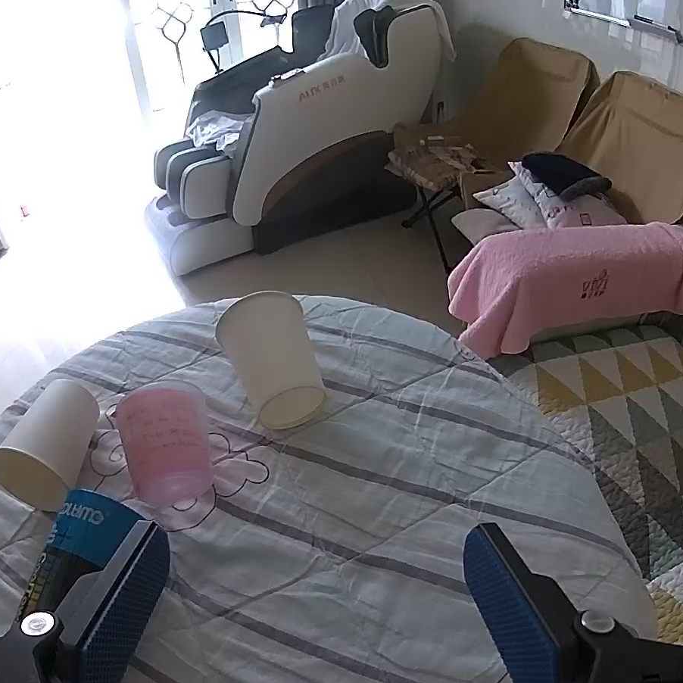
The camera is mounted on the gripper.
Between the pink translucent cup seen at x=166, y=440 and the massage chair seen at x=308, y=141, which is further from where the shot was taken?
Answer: massage chair
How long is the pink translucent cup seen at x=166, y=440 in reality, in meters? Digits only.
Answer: 0.085
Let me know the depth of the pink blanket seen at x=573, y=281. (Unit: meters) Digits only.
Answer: 0.757
